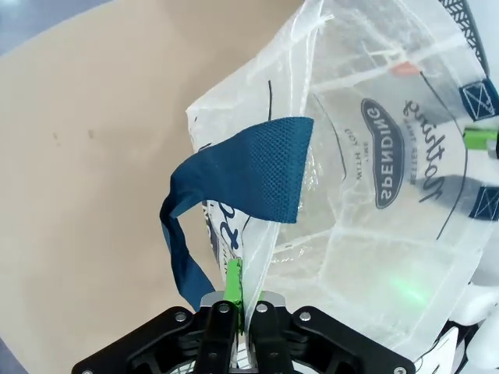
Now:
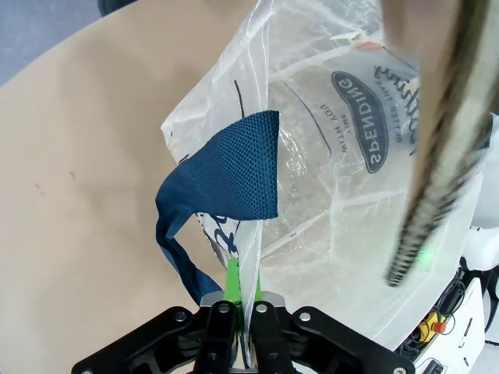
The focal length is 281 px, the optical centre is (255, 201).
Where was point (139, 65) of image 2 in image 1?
[179, 41]
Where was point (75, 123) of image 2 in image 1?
[104, 84]
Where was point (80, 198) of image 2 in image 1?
[93, 157]
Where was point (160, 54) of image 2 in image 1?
[202, 35]
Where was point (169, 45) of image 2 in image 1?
[213, 29]
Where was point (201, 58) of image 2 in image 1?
[241, 49]
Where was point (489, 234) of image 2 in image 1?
[478, 290]
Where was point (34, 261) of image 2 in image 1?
[36, 205]
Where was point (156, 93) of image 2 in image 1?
[189, 73]
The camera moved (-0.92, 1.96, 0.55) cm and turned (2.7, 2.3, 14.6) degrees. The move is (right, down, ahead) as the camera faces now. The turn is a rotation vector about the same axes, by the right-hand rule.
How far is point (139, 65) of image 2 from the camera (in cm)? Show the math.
Same point in image 1: (179, 41)
Lens distortion: too large to triangulate
Estimated depth ≈ 34.9 cm
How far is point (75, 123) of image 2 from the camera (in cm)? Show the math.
Same point in image 1: (104, 84)
Lens distortion: too large to triangulate
Estimated depth ≈ 33.0 cm
